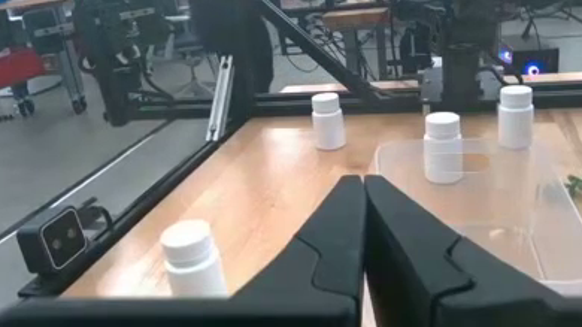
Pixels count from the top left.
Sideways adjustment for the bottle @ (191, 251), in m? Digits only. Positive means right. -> -0.102
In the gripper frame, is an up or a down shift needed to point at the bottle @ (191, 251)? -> down
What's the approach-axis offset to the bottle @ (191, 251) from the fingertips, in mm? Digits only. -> 186
